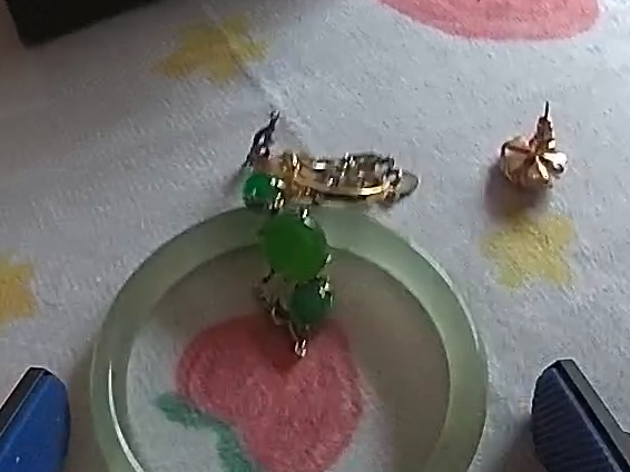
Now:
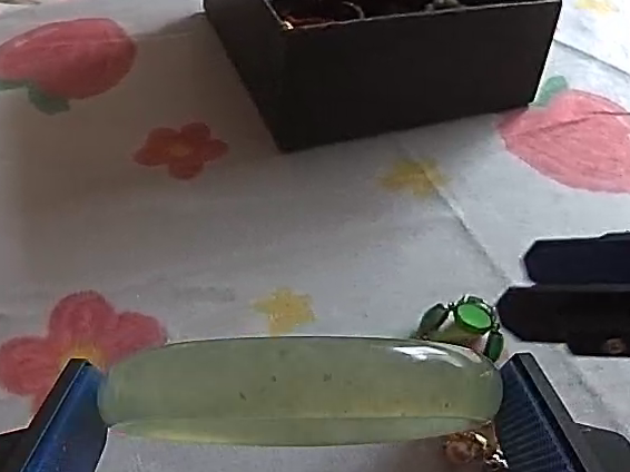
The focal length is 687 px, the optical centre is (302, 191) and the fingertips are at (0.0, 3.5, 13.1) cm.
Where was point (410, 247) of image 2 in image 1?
[195, 165]
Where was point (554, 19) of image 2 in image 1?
out of view
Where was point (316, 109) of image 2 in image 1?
out of view
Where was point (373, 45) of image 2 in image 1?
out of view
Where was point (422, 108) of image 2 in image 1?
out of view
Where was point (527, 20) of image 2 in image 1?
out of view
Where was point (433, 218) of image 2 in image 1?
[235, 113]
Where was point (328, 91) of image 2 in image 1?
out of view
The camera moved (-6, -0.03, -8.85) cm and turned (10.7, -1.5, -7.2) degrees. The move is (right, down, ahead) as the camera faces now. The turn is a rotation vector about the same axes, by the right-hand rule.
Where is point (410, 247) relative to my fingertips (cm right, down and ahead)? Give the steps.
In image 1: (195, 165)
Lens distortion: small
With the camera's turn undone = (195, 165) rotated by (-10.7, 1.5, 7.2) degrees = (209, 281)
Disparity in x = 209 − 410 = -201 px
Pixels from centre = 209 − 302 = -93 px
Depth = (focal length × move right − pixels from centre × move ahead) / disparity = (687 × (-6) − (-93) × (-8.85)) / (-201) = (-4122 − 823.05) / (-201) = -4945.05 / (-201) = 24.6 cm
Right of the camera = (x − centre x) × depth / focal length = (410 − 302) × 24.6 / 687 = 3.9 cm
Down from the camera = (y − centre y) × depth / focal length = (247 − 191) × 24.6 / 687 = 2.0 cm
From the fingertips = (right, down, depth) − fingertips = (3.9, 2.0, 24.6) − (0.0, 3.5, 13.1) = (3.9, -1.5, 11.5) cm
Between the fingers? no
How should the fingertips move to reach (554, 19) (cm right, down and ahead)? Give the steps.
In image 1: out of view, so can't triangulate
Estimated depth ≈ 27.7 cm
Right of the camera ≈ 10.9 cm
Down from the camera ≈ -7.5 cm
From the fingertips = (right, down, depth) − fingertips = (10.9, -7.5, 27.7) − (0.0, 3.5, 13.1) = (10.9, -11.0, 14.6) cm
Between the fingers? no
